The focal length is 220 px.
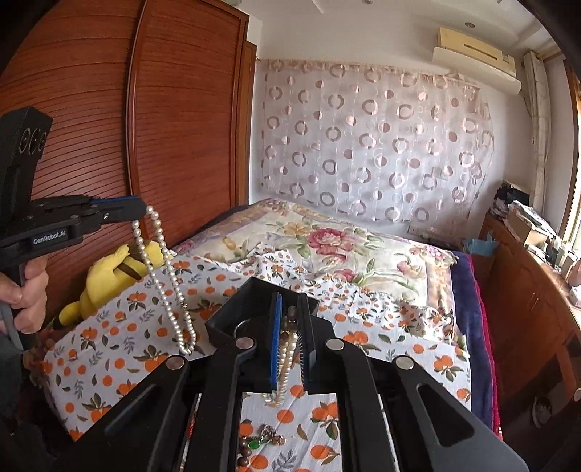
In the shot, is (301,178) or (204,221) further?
(301,178)

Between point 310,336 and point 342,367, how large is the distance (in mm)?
21

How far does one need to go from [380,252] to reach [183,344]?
1065mm

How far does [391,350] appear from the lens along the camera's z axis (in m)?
0.312

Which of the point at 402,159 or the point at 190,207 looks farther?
the point at 402,159

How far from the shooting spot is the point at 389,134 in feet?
5.373

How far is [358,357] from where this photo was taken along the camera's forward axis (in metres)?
0.069

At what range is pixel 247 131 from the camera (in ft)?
6.796

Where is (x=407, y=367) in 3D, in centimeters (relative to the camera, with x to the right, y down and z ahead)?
(4.1, 4.2, 6.1)

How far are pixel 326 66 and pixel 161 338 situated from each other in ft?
7.486

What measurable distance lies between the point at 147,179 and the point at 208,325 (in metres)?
0.842

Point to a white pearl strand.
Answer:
(168,266)

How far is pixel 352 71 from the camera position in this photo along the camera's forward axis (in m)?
1.501

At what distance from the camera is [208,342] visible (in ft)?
1.042

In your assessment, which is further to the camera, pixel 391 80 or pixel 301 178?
pixel 301 178

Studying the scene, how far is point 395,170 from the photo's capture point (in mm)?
1749

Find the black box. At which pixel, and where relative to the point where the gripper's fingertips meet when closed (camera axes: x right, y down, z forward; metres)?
(232,316), offset (-0.094, 0.080, 0.219)

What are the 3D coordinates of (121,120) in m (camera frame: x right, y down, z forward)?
(-0.681, -0.508, 0.611)

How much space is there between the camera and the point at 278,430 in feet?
0.667
